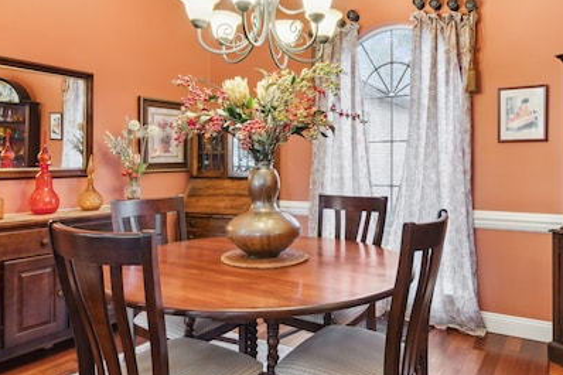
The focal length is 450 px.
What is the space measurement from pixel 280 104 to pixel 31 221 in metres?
1.84

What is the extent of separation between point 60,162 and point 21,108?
44 centimetres

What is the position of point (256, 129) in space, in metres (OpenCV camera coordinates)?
(-0.10, -0.24, 1.83)

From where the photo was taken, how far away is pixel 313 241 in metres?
2.54

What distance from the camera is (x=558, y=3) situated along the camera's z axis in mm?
2759

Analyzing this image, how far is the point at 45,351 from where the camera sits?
10.2 ft

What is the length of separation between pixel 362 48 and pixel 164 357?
10.1 ft

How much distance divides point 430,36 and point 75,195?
2887mm

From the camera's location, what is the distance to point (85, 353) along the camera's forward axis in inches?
60.6

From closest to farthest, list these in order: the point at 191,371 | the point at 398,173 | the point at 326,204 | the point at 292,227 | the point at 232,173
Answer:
the point at 191,371, the point at 292,227, the point at 326,204, the point at 398,173, the point at 232,173

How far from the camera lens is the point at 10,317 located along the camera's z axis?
2764 mm

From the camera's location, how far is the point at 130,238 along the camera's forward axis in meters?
1.26

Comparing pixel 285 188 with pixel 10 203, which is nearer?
pixel 10 203

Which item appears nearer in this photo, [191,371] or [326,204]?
[191,371]

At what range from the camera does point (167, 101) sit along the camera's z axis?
419cm

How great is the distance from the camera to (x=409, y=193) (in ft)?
10.9

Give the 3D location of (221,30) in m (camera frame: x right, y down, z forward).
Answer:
(-0.31, -0.84, 2.40)

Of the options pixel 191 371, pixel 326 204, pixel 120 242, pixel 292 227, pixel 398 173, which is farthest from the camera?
pixel 398 173

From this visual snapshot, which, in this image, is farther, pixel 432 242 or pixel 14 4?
pixel 14 4

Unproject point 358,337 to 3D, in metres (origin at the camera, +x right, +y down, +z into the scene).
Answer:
(0.33, 0.62, 1.86)

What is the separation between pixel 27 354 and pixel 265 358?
4.92 feet

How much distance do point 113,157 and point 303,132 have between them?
228 centimetres

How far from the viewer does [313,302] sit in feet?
4.76
